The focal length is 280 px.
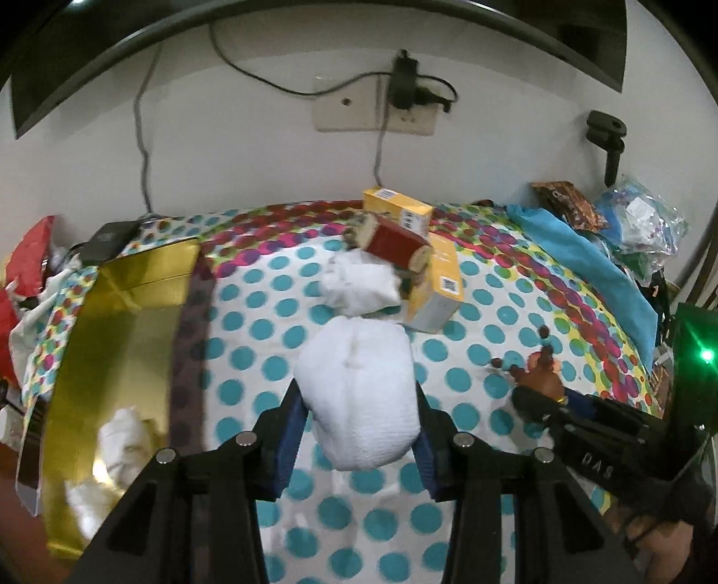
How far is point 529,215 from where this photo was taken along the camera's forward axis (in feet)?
1.291

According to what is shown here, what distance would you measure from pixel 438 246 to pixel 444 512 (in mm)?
230

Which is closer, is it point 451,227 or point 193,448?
point 193,448

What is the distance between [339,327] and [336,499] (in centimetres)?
13.5

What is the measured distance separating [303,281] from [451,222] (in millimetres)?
242

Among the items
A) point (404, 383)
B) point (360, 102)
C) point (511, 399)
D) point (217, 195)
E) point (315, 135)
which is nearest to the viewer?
point (404, 383)

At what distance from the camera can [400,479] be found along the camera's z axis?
16.3cm

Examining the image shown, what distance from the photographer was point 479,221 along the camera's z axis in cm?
40.8

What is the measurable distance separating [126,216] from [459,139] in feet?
1.974

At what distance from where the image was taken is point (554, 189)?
37.6 centimetres

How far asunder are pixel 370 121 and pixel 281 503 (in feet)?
1.435

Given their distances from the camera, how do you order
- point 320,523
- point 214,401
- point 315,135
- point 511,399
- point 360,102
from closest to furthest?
point 320,523
point 511,399
point 214,401
point 360,102
point 315,135

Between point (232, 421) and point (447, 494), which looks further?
point (232, 421)

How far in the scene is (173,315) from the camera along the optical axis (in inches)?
9.95

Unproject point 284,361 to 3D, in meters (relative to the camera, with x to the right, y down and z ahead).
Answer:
(-0.064, 0.060, 0.228)

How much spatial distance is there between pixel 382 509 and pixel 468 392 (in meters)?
0.119

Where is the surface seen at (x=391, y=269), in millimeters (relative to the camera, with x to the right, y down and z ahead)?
(29, -21, 250)

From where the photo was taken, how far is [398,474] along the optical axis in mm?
165

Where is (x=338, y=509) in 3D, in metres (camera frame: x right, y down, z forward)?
(-0.013, 0.146, 0.146)

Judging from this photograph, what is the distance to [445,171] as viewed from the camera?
1.339ft

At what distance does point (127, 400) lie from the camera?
0.588 ft

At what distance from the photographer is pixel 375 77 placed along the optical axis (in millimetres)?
291
